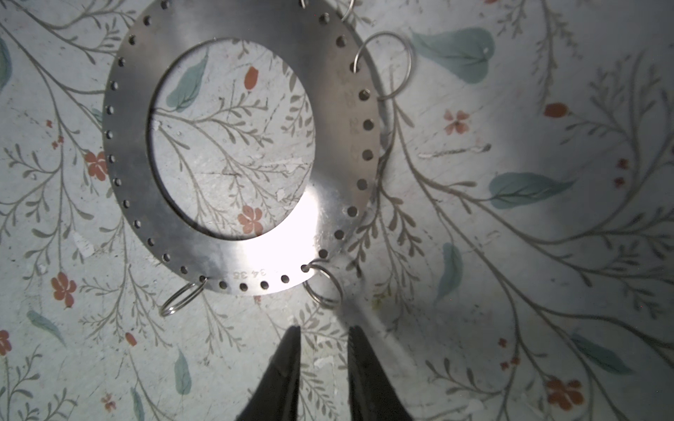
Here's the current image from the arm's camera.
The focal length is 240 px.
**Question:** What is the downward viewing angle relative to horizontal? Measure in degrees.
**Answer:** 80

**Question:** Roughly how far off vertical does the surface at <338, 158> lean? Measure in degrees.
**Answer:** 90

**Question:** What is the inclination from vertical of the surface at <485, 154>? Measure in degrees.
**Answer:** 90

